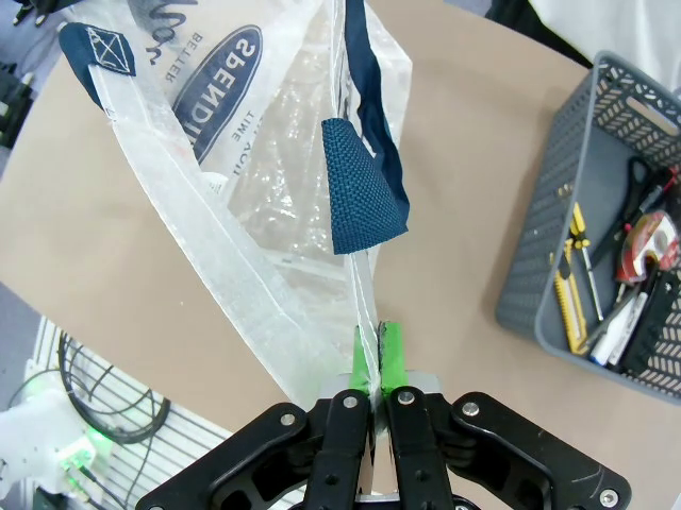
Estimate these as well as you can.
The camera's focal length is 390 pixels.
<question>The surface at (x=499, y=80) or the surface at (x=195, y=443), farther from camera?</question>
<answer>The surface at (x=195, y=443) is deeper.</answer>
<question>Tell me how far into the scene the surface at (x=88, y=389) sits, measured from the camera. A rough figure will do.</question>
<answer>56 cm.</answer>
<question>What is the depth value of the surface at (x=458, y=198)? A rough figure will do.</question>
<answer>Close to 40 cm.</answer>
